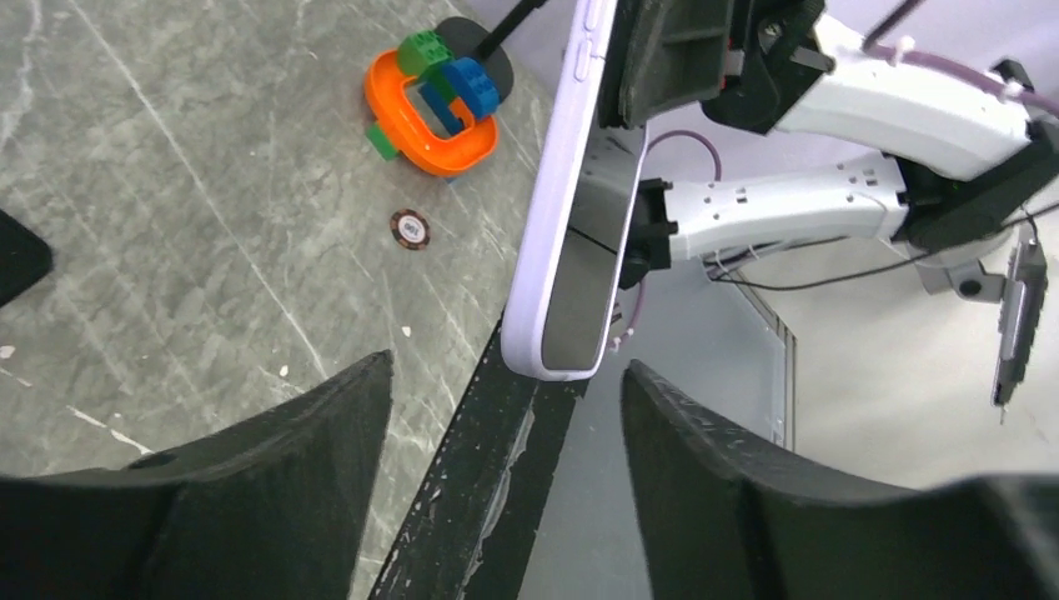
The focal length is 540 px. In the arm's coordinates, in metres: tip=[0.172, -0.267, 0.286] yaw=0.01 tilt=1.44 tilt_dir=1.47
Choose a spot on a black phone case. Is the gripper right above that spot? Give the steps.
Black phone case: at (31, 268)
Spot straight below the gripper: (506, 366)
Gap right in the image ≈ -0.137 m
Gap up in the image ≈ 0.103 m
Image right, in the arm's axes = (cos(yaw), sin(yaw)) = (cos(0.01), sin(0.01)) = (1.000, 0.010)
Image up, in the arm's axes = (-sin(yaw), cos(yaw)) = (-0.010, 1.000)
Move = gap right · image right + gap up · image up = -0.137 · (1.000, 0.010) + 0.103 · (-0.010, 1.000) = (-0.138, 0.102) m
Goal = tip + move = (0.172, -0.267) + (-0.138, 0.102) = (0.034, -0.165) m
Length of the move = √((-0.138)² + 0.102²) = 0.172 m
Lined up (within 0.02 m)? 0.172 ≥ 0.02, so no
